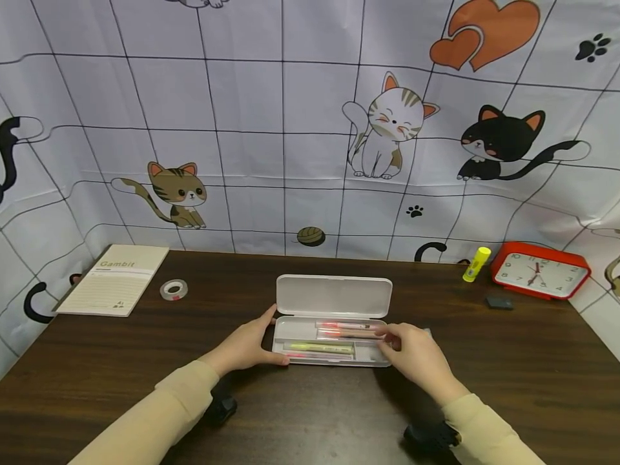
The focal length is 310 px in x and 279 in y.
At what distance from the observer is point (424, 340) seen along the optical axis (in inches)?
17.43

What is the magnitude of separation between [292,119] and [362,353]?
0.457 meters

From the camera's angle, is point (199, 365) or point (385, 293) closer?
point (199, 365)

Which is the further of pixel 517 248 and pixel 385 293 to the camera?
pixel 517 248

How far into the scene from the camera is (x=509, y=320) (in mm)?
595

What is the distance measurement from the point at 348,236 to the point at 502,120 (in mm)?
356

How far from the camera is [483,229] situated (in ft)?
2.201

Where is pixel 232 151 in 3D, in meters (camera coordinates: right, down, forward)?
(-0.142, -0.165, 0.564)

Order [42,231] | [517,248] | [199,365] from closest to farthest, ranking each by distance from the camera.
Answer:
[199,365]
[42,231]
[517,248]

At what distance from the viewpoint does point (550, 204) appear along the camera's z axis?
0.575 metres

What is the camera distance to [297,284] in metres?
0.540

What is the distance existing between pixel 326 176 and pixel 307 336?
0.328m

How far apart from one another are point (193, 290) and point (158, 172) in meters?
0.266

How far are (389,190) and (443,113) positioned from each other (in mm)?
171

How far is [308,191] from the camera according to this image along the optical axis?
2.056 feet

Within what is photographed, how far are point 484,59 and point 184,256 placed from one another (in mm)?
682

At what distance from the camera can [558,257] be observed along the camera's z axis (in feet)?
1.995

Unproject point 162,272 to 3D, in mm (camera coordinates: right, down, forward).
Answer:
(-319, 96, 664)

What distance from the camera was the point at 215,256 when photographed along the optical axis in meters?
0.716

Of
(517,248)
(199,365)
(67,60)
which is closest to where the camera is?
(199,365)

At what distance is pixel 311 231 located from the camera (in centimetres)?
68.0

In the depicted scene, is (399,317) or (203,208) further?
(203,208)

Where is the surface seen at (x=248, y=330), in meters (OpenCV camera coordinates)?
(-0.095, 0.167, 0.475)
